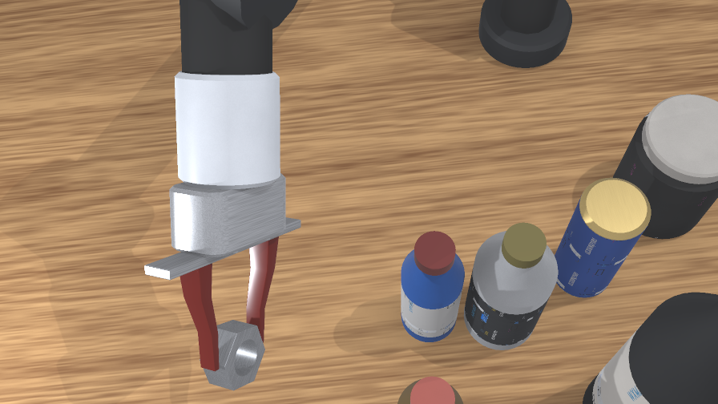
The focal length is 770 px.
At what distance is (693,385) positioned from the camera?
45.4 centimetres

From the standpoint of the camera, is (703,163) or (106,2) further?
(106,2)

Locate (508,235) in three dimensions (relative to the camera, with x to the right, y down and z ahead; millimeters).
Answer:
(106, 24, 547)

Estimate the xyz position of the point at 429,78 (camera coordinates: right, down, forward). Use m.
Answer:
(0.074, -0.130, 0.808)

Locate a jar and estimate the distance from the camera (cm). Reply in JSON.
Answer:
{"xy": [675, 163], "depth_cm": 61.4}

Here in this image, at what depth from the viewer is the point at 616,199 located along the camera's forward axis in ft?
1.92

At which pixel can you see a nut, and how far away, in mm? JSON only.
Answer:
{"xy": [244, 358], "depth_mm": 522}

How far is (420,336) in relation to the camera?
669 millimetres

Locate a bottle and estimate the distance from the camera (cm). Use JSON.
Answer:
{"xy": [431, 287], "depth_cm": 57.7}

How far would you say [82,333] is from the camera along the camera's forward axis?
0.70 metres

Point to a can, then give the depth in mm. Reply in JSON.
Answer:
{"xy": [600, 236], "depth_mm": 578}

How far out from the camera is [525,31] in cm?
78.1

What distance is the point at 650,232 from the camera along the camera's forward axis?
0.70 metres

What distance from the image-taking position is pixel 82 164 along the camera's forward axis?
0.78m

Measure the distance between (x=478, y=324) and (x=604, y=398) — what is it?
11.5 centimetres

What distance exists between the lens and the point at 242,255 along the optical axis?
0.73 m

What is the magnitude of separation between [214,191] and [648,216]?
32.9 centimetres

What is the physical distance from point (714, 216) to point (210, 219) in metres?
0.50

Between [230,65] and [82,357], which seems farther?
[82,357]

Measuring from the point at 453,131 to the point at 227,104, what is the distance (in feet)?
1.23

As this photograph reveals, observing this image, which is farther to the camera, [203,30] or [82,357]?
[82,357]
